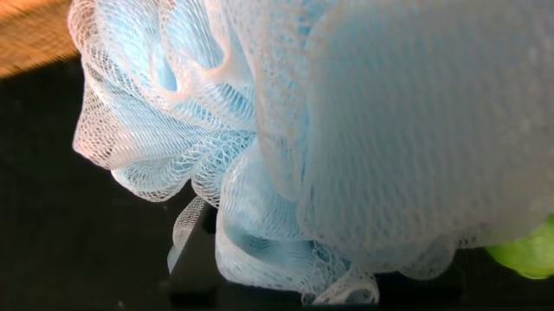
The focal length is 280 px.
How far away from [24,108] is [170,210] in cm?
12.3

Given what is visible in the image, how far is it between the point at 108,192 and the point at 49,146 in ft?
0.170

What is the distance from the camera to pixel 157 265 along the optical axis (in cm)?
21.2

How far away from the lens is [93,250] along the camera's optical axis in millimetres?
211

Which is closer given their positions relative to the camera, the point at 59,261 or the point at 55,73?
the point at 55,73

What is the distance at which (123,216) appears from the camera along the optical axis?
0.674 feet

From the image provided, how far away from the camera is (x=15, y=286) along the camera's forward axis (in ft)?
0.716

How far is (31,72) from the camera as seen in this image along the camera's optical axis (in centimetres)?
18.8

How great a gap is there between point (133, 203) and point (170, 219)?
30 millimetres

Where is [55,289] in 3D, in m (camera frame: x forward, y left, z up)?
(0.218, 0.170, -0.107)

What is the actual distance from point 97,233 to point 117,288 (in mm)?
47

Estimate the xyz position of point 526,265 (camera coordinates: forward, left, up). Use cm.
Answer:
(15.5, -14.3, -6.2)

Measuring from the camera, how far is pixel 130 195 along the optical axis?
0.665 feet

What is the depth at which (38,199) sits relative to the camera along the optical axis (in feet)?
0.670

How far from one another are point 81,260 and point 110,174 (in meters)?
0.074

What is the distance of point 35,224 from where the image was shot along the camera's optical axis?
0.681ft

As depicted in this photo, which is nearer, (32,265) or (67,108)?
(67,108)

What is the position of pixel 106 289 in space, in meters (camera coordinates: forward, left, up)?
(0.217, 0.130, -0.106)

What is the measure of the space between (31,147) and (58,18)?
10.9cm

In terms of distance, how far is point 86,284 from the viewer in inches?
8.53
